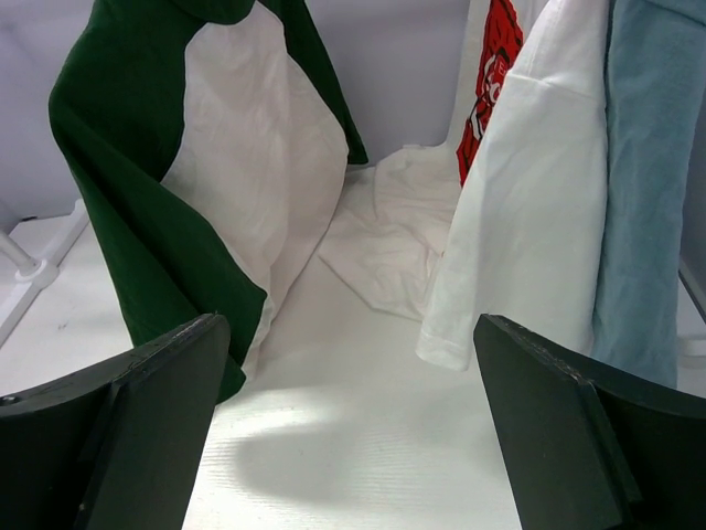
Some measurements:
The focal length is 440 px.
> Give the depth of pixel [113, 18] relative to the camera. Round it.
27 cm.
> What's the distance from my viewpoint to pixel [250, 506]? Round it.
41 cm.
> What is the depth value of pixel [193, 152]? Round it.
34 cm.
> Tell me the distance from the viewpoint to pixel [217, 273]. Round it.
34 cm.
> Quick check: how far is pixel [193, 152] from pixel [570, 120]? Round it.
27 cm.
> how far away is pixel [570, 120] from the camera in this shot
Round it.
21 cm.
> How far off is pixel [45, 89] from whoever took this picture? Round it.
71 cm.
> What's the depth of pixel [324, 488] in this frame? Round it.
41 cm.
